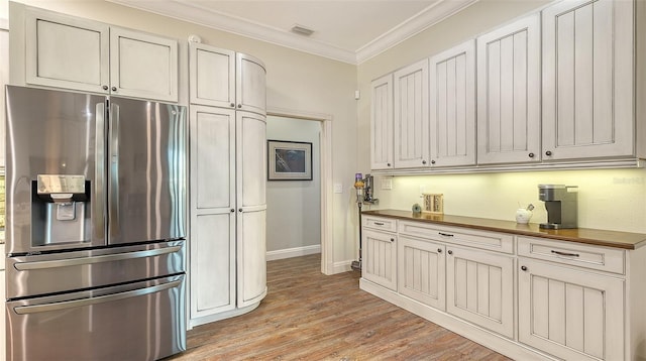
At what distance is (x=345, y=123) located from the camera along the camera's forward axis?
174 inches

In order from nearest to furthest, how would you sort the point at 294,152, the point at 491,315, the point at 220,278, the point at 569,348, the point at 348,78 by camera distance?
the point at 569,348, the point at 491,315, the point at 220,278, the point at 348,78, the point at 294,152

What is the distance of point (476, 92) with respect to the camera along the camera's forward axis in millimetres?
2613

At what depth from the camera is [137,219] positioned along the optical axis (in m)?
2.12

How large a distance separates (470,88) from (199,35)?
2854mm

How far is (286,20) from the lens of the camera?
350 cm

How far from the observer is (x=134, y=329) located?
206 centimetres

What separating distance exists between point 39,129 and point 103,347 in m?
1.43

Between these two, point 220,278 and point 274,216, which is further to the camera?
point 274,216

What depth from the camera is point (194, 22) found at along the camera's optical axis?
3289mm

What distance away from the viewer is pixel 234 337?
100 inches

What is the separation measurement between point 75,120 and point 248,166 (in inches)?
53.7

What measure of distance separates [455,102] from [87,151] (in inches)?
115

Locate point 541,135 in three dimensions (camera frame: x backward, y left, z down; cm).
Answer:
(-219, -158, -33)

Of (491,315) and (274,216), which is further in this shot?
(274,216)

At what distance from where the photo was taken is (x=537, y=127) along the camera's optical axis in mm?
2217

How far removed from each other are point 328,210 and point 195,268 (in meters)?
2.02

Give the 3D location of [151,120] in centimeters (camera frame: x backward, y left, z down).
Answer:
(-219, 123, -43)

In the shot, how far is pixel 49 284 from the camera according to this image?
6.09ft

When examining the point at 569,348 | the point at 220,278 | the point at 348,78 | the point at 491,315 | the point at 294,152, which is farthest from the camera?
the point at 294,152

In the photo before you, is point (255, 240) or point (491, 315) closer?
point (491, 315)

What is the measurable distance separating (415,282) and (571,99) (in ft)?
6.42

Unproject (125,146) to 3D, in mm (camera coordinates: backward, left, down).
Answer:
(-2094, 1363, -234)
